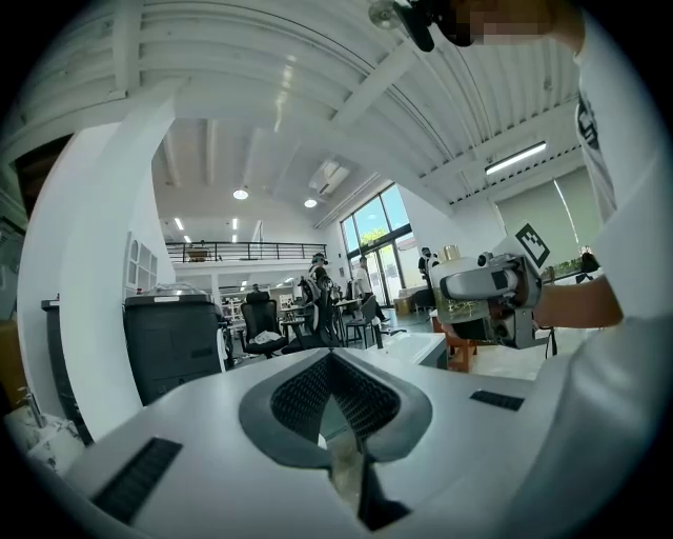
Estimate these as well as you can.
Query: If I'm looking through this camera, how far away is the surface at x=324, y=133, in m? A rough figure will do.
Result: 1.19 m
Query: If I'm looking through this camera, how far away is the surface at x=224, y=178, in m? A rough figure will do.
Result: 4.43 m
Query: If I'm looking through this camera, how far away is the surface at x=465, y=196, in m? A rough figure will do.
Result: 2.98 m
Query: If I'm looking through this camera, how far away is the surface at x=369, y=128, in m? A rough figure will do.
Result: 1.32 m
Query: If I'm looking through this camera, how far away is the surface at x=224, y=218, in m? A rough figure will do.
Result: 5.05 m
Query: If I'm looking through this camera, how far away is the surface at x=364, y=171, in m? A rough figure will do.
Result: 4.87 m
